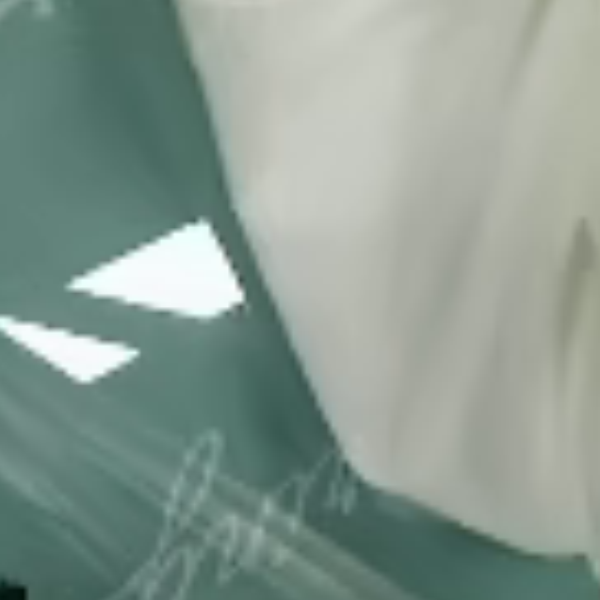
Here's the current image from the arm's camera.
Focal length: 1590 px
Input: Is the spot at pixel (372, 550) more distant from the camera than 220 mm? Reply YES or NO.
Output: YES
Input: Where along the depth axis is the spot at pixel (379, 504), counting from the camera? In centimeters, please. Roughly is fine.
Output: The depth is 35 cm.
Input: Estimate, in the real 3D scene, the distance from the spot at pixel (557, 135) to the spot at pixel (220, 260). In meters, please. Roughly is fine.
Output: It's about 0.09 m.
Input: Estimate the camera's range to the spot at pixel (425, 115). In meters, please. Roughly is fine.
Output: Close to 0.32 m.
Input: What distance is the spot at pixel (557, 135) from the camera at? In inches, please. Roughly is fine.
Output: Roughly 14 in from the viewpoint.
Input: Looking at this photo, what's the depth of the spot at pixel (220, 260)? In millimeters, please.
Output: Approximately 293 mm.
